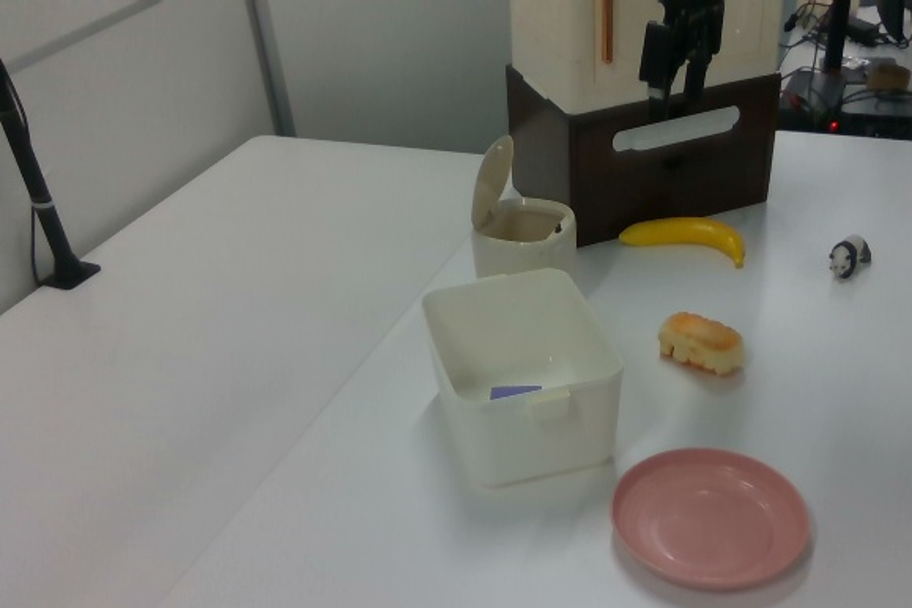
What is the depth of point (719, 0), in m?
0.998
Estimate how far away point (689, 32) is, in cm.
101.8
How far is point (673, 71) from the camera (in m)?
1.024
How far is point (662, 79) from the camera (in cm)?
100.7
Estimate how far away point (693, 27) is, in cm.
103.0
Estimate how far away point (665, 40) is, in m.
0.985
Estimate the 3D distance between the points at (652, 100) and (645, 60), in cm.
4.8
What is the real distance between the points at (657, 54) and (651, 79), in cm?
2.6
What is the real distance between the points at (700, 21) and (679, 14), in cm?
5.1
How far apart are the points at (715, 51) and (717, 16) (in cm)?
4.1
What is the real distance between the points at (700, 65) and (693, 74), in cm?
1.3
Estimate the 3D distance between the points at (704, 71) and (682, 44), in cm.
8.7
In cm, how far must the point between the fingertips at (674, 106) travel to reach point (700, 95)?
4.5
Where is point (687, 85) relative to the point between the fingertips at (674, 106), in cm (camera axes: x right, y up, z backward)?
1.9, 3.1, -2.6
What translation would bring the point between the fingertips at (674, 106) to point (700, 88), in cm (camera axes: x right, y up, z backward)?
3.3, 2.5, -1.9
